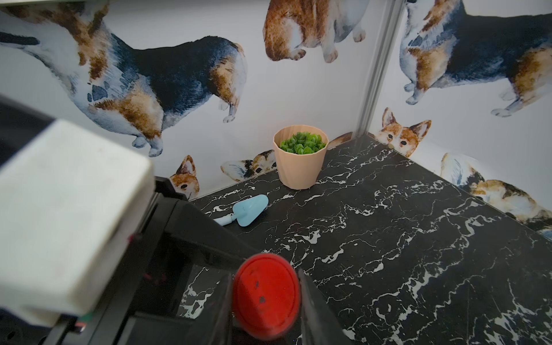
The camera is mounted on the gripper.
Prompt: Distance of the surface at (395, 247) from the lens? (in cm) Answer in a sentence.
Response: In camera coordinates, the surface at (395, 247) has a depth of 38.5 centimeters.

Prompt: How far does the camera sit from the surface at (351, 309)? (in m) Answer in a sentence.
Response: The distance between the lens and the surface at (351, 309) is 0.083 meters.

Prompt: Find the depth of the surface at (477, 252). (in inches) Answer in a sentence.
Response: The range from the camera to the surface at (477, 252) is 14.7 inches.

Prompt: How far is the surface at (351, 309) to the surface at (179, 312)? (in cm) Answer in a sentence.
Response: Taking depth into account, the surface at (351, 309) and the surface at (179, 312) are 6.9 centimeters apart.

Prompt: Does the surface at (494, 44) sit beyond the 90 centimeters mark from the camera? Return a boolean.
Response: False

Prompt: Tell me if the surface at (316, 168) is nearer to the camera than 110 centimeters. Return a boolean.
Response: True

